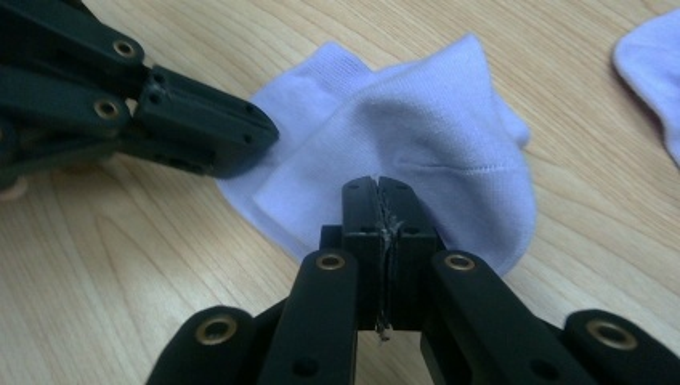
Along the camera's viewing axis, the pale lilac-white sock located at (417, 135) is 8.5 cm out.
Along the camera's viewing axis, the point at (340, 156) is 9.6 cm out.
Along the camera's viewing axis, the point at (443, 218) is 9.0 cm out.
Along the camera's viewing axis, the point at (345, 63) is 12.4 cm out.
